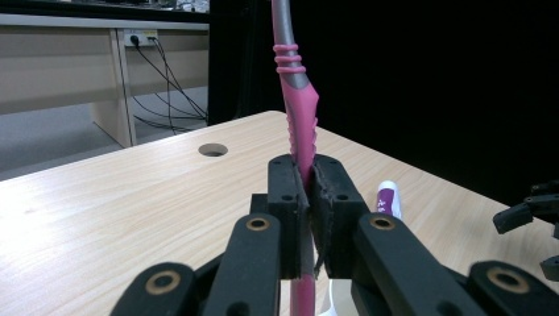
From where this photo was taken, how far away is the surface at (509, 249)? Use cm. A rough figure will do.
Its depth is about 36 centimetres.
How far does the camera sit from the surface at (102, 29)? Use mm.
Roughly 1297 millimetres.
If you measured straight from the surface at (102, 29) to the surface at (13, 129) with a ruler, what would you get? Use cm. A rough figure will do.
Looks like 100 centimetres.
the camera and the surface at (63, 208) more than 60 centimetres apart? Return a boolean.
False
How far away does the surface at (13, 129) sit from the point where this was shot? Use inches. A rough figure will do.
The surface at (13, 129) sits about 68 inches away.
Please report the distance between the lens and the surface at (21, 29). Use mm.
1115 millimetres.
